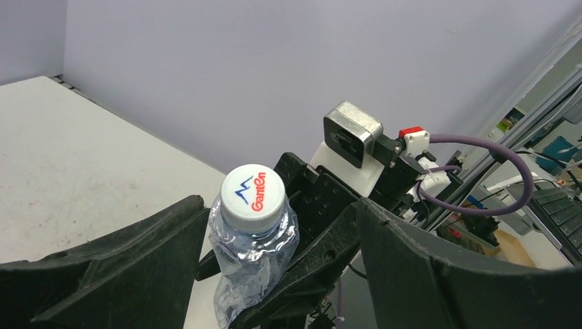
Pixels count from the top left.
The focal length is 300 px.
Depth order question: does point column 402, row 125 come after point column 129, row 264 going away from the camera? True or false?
true
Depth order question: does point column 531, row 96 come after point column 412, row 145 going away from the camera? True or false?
true
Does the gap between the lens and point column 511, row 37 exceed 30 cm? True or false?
true
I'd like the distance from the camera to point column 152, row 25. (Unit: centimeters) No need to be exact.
69 cm
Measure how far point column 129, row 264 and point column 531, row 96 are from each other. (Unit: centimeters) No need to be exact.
83 cm
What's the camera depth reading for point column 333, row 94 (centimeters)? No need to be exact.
69 cm
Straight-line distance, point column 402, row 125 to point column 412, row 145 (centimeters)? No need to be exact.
54 cm
